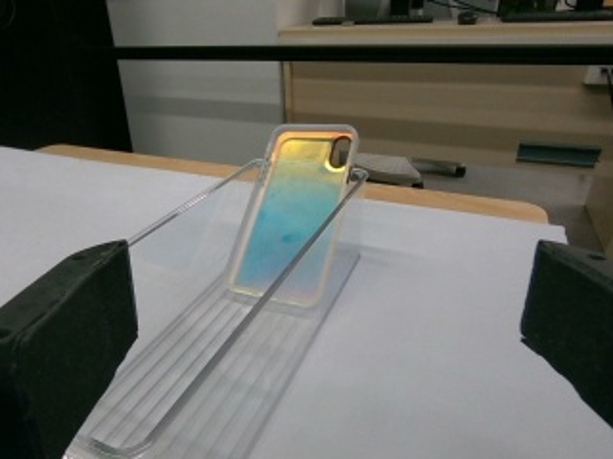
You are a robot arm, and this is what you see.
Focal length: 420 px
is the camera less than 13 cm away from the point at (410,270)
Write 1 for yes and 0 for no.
0
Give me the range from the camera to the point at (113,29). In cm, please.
159.6
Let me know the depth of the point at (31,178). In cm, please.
53.1
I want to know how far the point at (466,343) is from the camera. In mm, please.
260
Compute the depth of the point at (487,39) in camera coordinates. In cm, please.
119.3
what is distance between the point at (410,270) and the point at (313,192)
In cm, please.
9.9
